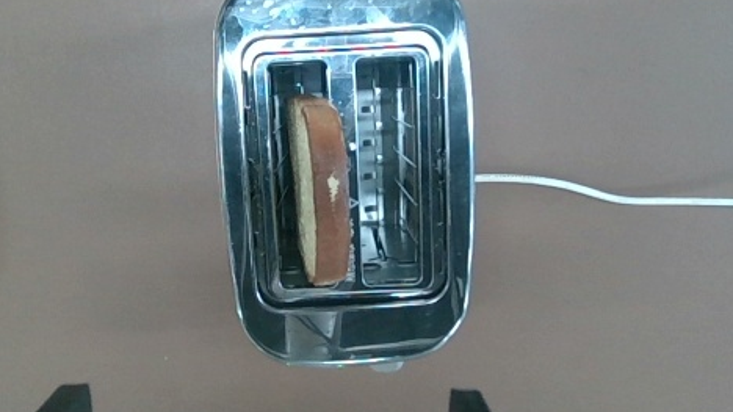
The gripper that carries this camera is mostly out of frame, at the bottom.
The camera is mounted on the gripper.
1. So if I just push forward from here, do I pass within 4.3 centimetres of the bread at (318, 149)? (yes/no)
No
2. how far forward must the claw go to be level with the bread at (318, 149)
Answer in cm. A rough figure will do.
16
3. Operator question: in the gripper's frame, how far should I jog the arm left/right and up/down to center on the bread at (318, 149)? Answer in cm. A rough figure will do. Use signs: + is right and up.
1, 6
